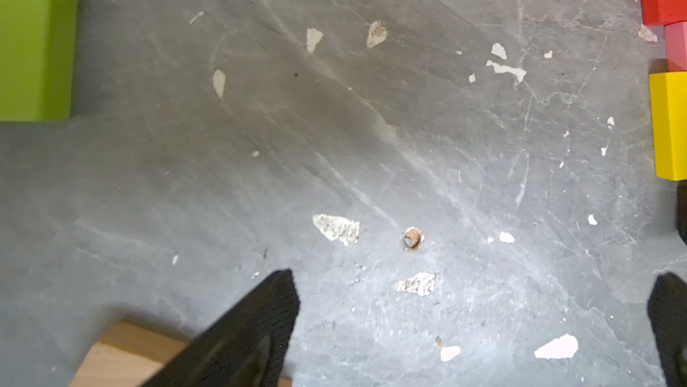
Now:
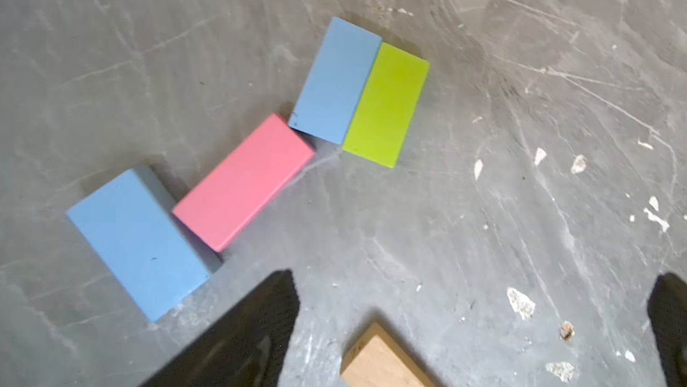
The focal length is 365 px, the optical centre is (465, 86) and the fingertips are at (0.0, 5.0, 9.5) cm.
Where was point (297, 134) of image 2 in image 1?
out of view
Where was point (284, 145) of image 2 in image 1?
out of view
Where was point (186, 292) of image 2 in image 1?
out of view
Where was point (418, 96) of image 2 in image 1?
[62, 10]
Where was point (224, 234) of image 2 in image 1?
out of view
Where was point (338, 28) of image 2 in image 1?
out of view
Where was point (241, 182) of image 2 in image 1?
out of view
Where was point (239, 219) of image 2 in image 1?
out of view
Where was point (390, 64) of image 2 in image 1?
out of view
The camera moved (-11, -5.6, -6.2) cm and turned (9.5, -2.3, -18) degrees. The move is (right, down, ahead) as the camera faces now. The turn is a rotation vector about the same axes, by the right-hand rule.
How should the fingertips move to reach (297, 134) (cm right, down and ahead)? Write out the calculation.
Match in image 1: out of view, so can't triangulate
Depth by eye ~ 19.1 cm
Right of the camera ~ -8.9 cm
Down from the camera ~ 2.3 cm
Offset = (right, down, depth) - fingertips = (-8.9, 2.3, 19.1) - (0.0, 5.0, 9.5) = (-8.9, -2.7, 9.6) cm
Between the fingers? no
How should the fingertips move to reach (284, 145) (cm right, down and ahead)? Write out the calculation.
Match in image 1: out of view, so can't triangulate
Depth by eye ~ 18.8 cm
Right of the camera ~ -9.4 cm
Down from the camera ~ 2.8 cm
Offset = (right, down, depth) - fingertips = (-9.4, 2.8, 18.8) - (0.0, 5.0, 9.5) = (-9.4, -2.2, 9.3) cm
Between the fingers? no
